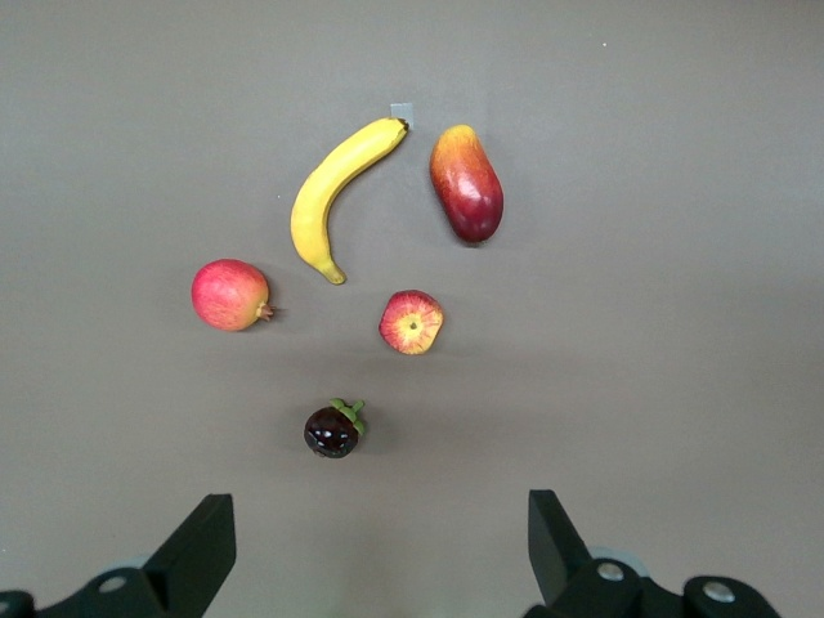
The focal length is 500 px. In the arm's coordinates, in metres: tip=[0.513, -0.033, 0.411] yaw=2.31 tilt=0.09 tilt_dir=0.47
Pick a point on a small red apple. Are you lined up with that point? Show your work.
Small red apple: at (413, 314)
Spot straight below the gripper: (414, 314)
Offset right in the image: about -0.001 m
Offset up in the image: about -0.001 m
Image right, in the arm's axes = (cos(yaw), sin(yaw)) = (cos(2.31), sin(2.31)) = (-0.674, 0.739)
Image up, in the arm's axes = (-sin(yaw), cos(yaw)) = (-0.739, -0.674)
Move = offset right * image right + offset up * image up = -0.001 * (-0.674, 0.739) + (-0.001) * (-0.739, -0.674) = (0.001, 0.000) m
Target = tip + move = (0.513, -0.033) + (0.001, 0.000) = (0.514, -0.033) m
Distance to move = sqrt(0.001^2 + 0.000^2) = 0.001 m
Lined up (within 0.02 m)? 0.001 < 0.02, so yes
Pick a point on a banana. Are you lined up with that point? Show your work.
Banana: at (376, 140)
Spot straight below the gripper: (414, 314)
Offset right in the image: about -0.035 m
Offset up in the image: about 0.178 m
Image right, in the arm's axes = (cos(yaw), sin(yaw)) = (cos(2.31), sin(2.31)) = (-0.674, 0.739)
Image up, in the arm's axes = (-sin(yaw), cos(yaw)) = (-0.739, -0.674)
Move = offset right * image right + offset up * image up = -0.035 * (-0.674, 0.739) + 0.178 * (-0.739, -0.674) = (-0.108, -0.146) m
Target = tip + move = (0.513, -0.033) + (-0.108, -0.146) = (0.405, -0.179) m
Distance to move = sqrt((-0.108)^2 + (-0.146)^2) = 0.182 m
Lined up (within 0.02 m)? 0.182 >= 0.02, so no
